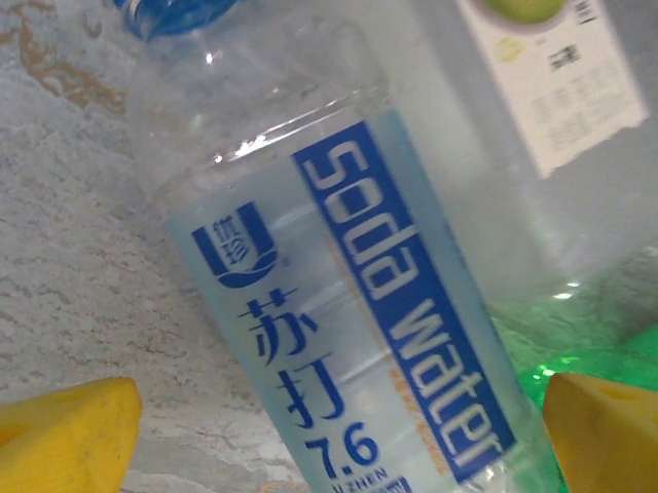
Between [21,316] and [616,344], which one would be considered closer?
[21,316]

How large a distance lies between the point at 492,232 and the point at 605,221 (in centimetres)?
5.0

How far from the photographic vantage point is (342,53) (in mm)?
131

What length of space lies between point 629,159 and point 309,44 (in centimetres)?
13.1

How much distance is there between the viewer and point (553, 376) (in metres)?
0.089

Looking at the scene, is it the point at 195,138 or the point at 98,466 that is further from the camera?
the point at 195,138

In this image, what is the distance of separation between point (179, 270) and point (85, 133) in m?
0.048

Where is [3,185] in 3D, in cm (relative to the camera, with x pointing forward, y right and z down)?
(11.1, -9.2, -1.7)

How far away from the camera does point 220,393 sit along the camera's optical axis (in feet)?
0.410

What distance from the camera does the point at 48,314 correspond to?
0.114 meters

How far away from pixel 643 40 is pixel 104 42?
0.645 ft

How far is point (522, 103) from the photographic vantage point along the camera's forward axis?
0.126 meters

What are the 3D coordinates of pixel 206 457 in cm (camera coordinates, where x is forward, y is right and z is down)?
(12.4, -4.0, 6.5)

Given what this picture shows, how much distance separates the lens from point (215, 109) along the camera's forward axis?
0.124 m

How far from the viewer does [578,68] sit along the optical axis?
109 millimetres

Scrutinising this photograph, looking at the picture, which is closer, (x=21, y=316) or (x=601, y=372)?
(x=21, y=316)

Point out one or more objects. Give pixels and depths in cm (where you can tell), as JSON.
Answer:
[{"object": "clear blue-labelled soda water bottle", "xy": [350, 298]}, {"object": "table", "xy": [62, 257], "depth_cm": 11.5}]

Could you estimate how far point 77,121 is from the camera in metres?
0.115
